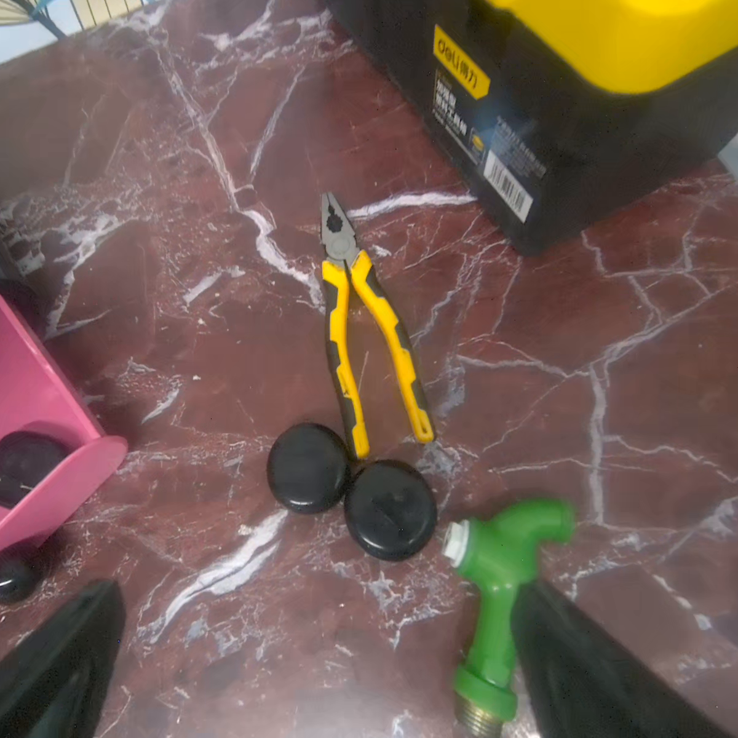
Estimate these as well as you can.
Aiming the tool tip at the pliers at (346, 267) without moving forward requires 2.0 cm to the right and 1.7 cm up.
